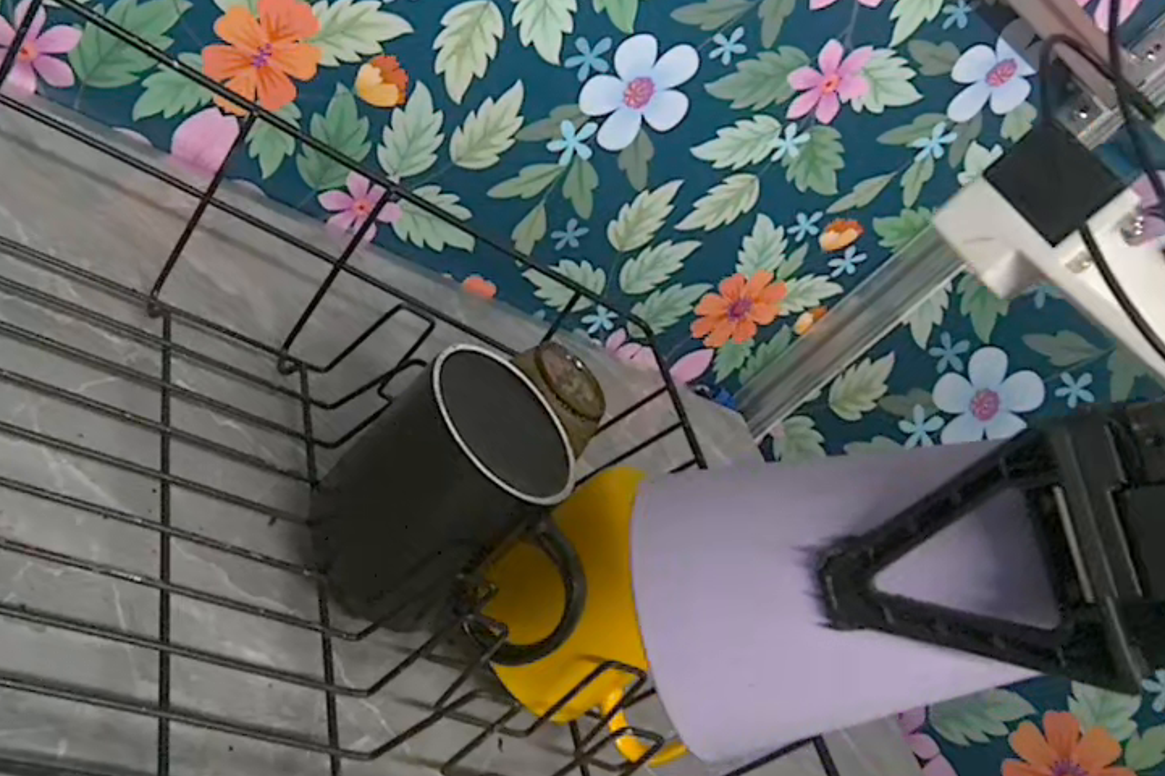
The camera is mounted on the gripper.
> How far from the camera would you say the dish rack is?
40.8 cm
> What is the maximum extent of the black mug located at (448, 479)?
12.1 cm
